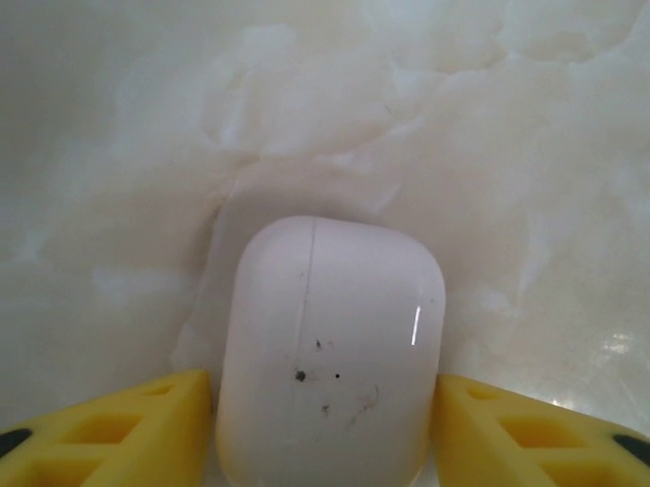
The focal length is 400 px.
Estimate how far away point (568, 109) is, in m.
0.099
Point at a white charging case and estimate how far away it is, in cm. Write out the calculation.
Pixel: (332, 347)
Edges: (227, 345), (435, 371)
Size in pixels = √((435 − 227)² + (371 − 345)²) = 210 px
True size ≈ 4.2 cm
Distance = focal length × true size ÷ size in pixels = 400 × 4.2 ÷ 210 = 8.0 cm
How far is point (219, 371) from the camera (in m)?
0.094
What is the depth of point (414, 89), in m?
0.097
